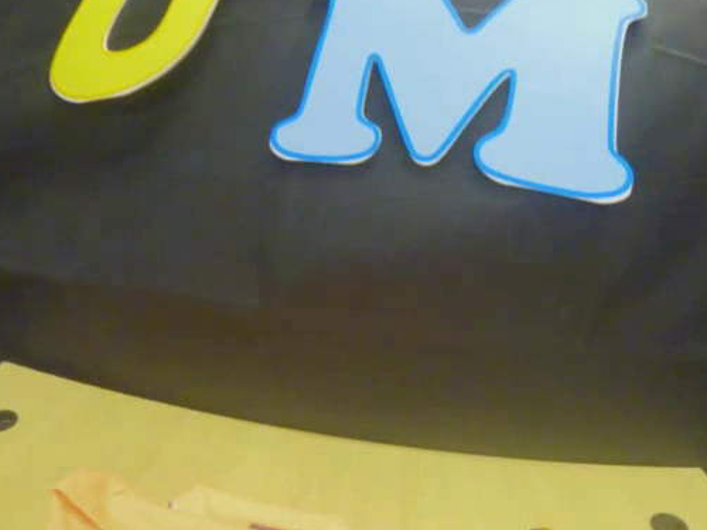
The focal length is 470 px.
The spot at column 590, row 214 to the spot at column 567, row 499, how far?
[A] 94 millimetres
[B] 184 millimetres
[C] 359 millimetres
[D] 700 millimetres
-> C
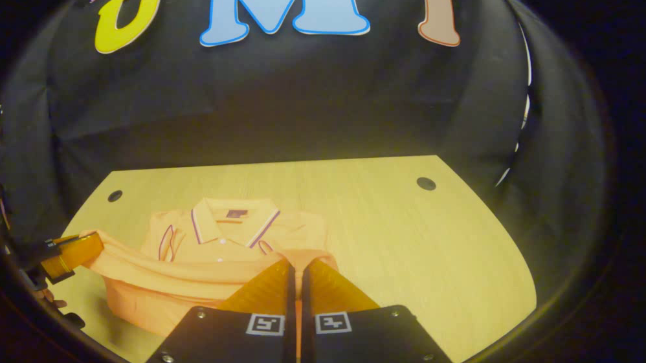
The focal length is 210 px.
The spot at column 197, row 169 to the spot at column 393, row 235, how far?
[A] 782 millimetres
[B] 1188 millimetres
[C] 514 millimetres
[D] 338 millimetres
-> C
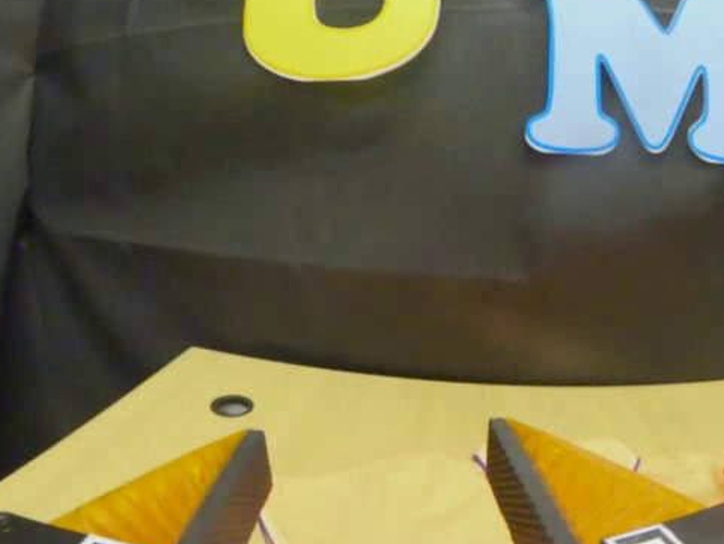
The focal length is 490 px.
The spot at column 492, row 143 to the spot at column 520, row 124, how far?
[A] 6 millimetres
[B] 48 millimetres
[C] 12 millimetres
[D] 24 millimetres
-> B
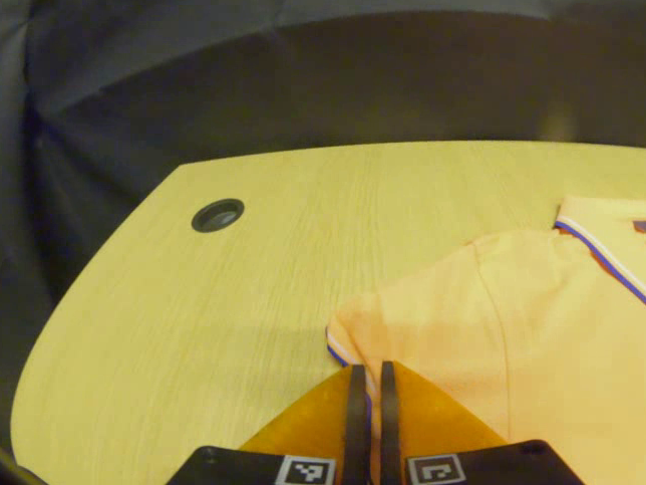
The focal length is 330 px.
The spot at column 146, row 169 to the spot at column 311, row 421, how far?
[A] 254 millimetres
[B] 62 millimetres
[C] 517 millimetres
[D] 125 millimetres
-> C
